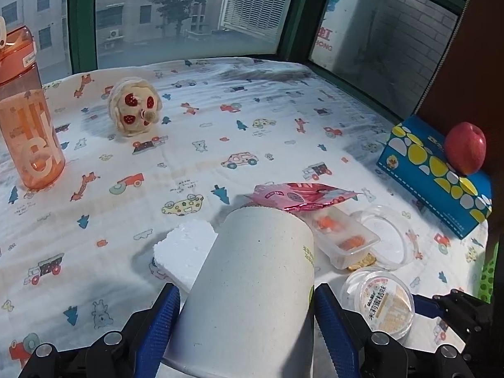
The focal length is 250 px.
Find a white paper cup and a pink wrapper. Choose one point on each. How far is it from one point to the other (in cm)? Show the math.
White paper cup: at (244, 331), depth ≈ 8.7 cm
Pink wrapper: at (290, 197), depth ≈ 26.6 cm
Gap in the image plane ≈ 8.1 cm
Depth gap = 26.6 - 8.7 = 17.9 cm
Distance = √(gap in the image plane² + depth gap²) = √(8.1² + 17.9²) = 19.6 cm
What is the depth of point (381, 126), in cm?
52.7
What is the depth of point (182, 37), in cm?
47.7
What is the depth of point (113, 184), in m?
0.283
